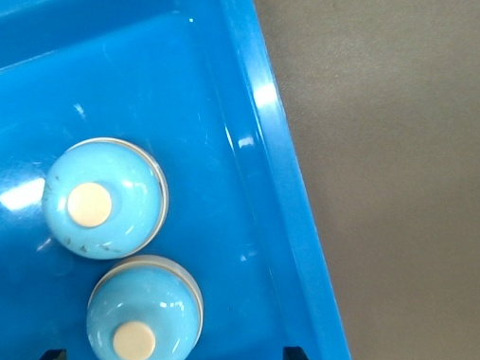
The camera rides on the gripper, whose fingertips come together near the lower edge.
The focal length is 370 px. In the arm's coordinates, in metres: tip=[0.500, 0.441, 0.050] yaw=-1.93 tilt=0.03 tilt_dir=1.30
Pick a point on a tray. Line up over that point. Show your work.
Tray: pixel (8, 78)
Where the gripper would land: (177, 340)
Gap right in the image ≈ -0.092 m
Gap up in the image ≈ 0.133 m
Image right, in the arm's axes = (cos(yaw), sin(yaw)) = (cos(-1.93), sin(-1.93)) = (-0.352, -0.936)
Image up, in the arm's axes = (-sin(yaw), cos(yaw)) = (0.936, -0.352)
Move = gap right × image right + gap up × image up = -0.092 × (-0.352, -0.936) + 0.133 × (0.936, -0.352) = (0.157, 0.039) m
Target = tip + move = (0.500, 0.441) + (0.157, 0.039) = (0.657, 0.480) m
Distance to move = √(0.157² + 0.039²) = 0.162 m
Lined up already (within 0.02 m)? 0.162 ≥ 0.02, so no
